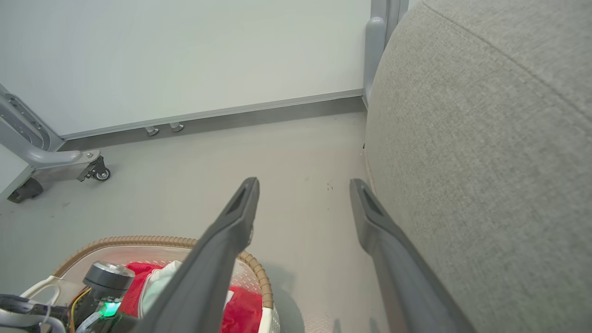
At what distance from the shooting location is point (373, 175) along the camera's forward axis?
1.017 ft

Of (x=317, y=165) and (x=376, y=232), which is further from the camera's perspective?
(x=317, y=165)

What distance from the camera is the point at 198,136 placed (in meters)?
0.683

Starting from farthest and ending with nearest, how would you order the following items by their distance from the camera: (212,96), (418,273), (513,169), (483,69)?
(212,96)
(483,69)
(513,169)
(418,273)

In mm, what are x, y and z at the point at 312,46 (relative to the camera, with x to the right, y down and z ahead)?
(38, -267, 500)

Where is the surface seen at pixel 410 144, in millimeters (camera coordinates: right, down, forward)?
(90, -17, 176)

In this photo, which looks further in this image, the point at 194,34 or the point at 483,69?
the point at 194,34

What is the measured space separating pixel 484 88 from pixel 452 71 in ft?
0.102

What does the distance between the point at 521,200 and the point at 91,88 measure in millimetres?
813

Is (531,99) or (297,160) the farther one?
(297,160)

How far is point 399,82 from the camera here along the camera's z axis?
0.675 feet

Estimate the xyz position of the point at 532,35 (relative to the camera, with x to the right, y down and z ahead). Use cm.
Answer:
(12.7, -7.0, 11.3)

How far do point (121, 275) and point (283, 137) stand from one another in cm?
45.4

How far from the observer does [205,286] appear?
0.060 metres

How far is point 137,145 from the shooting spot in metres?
0.706

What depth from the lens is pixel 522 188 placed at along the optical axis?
0.301 ft

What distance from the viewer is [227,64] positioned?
1.735 feet

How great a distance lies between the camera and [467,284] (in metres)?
0.111

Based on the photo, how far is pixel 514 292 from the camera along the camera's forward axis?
0.086m

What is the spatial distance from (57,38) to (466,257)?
79.3 cm

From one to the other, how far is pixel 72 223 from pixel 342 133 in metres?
0.702

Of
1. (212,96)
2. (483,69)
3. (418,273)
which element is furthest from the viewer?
(212,96)

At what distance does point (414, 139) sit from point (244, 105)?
0.514 meters
